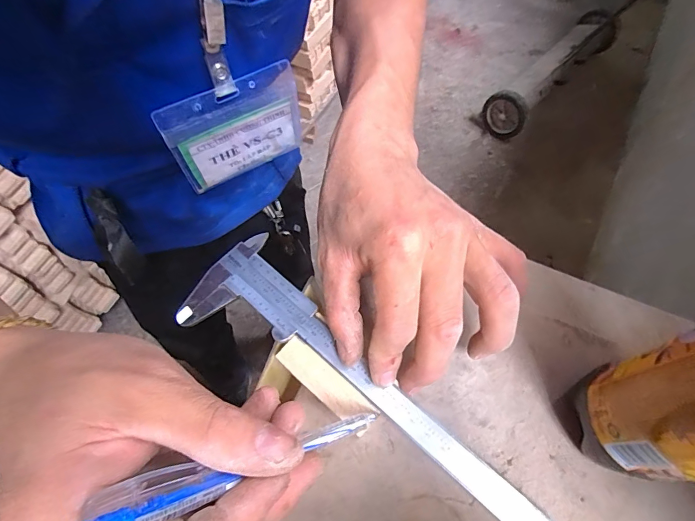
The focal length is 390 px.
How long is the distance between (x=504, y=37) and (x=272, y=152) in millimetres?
2008

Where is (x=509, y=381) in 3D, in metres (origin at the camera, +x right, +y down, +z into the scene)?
(0.091, 0.068, 0.217)

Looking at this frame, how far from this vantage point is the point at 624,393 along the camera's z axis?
159mm

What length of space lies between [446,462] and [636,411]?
86 millimetres

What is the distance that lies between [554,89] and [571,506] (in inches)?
71.51

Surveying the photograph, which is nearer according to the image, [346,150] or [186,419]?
[186,419]

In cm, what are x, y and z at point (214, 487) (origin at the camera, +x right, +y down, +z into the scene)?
(-4.0, 6.9, 11.5)

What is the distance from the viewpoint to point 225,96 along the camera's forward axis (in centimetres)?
27.7

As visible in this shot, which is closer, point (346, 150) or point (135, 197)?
point (346, 150)

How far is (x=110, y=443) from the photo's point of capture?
11.6cm

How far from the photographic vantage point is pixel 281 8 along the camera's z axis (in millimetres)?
250

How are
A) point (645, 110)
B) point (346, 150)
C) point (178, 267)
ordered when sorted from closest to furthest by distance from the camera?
point (346, 150) → point (178, 267) → point (645, 110)

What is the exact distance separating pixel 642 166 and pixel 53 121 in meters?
1.621

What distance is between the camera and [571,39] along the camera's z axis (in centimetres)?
166.6

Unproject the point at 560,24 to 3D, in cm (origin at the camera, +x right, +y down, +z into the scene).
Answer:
(100.7, -110.8, 193.2)

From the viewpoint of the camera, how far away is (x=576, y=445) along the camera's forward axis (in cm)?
19.9

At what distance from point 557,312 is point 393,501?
0.470 feet

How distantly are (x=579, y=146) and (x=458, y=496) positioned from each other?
1679 mm

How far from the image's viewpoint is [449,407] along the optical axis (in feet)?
0.695

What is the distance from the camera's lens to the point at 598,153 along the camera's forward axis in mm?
1538

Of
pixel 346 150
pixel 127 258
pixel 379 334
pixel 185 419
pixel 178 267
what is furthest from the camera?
pixel 178 267

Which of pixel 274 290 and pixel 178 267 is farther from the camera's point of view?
pixel 178 267

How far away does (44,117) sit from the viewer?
272 millimetres
